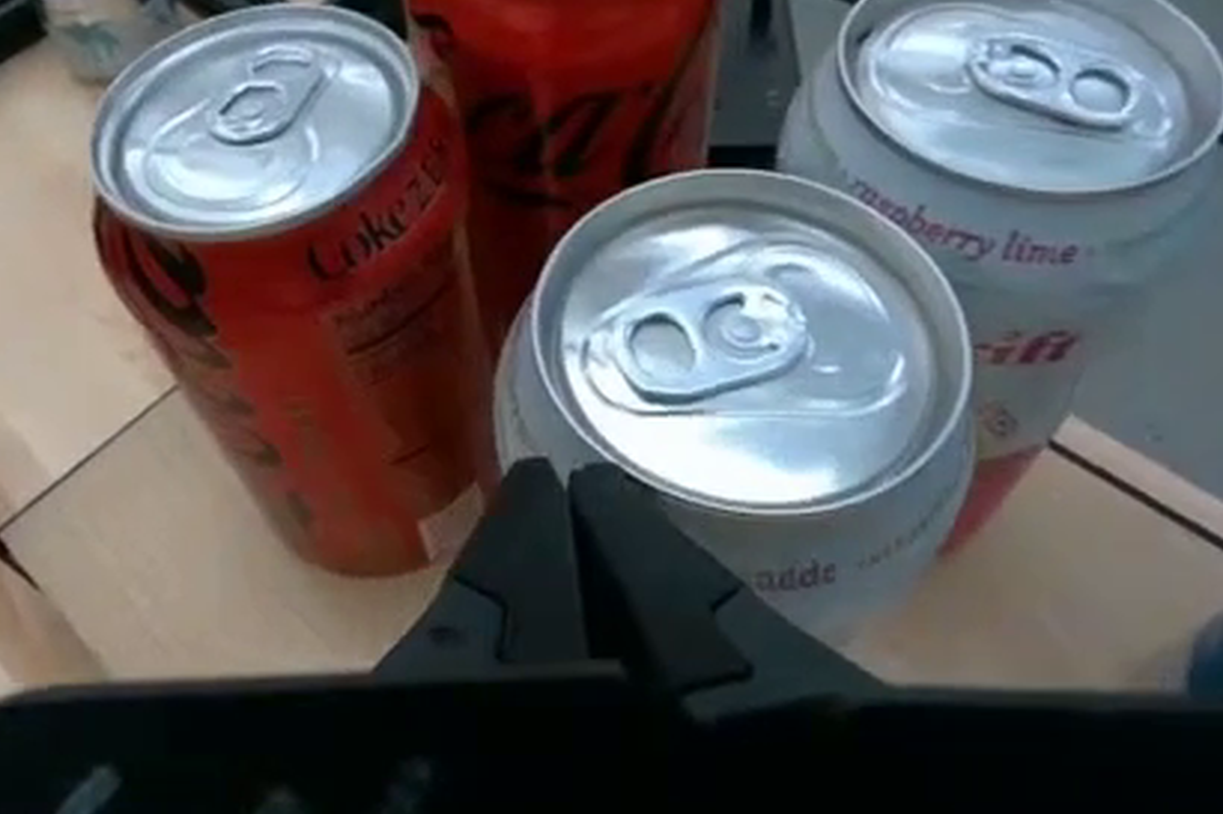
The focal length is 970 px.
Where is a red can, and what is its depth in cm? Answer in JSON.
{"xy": [281, 174], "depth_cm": 15.9}
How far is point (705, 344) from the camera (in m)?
0.130
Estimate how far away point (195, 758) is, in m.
0.036
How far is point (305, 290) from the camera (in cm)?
16.1
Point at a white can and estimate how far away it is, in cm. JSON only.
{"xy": [1009, 108], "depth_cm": 14.8}
